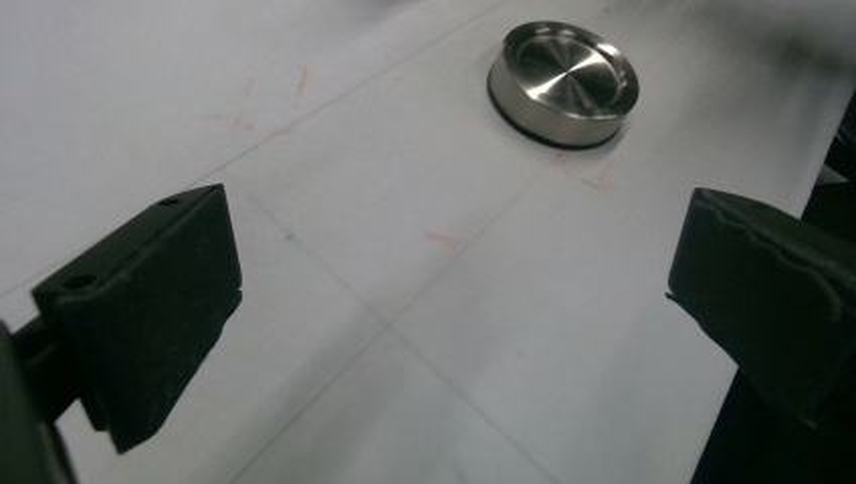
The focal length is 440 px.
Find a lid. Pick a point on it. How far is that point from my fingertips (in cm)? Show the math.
Where the fingertips would meet: pixel (447, 223), depth ≈ 10.8 cm
Lid: pixel (562, 83), depth ≈ 20.8 cm
Forward = object depth − fingertip depth = 20.8 − 10.8 = 10.0 cm
Right of the fingertips ≈ 5.9 cm
Down from the fingertips ≈ -7.1 cm
Total distance = √(forward² + right² + down²) = √(10.0² + 5.9² + (-7.1)²) = 13.6 cm
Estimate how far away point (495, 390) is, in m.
0.148
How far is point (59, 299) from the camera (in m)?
0.051
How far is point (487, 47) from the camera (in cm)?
24.2
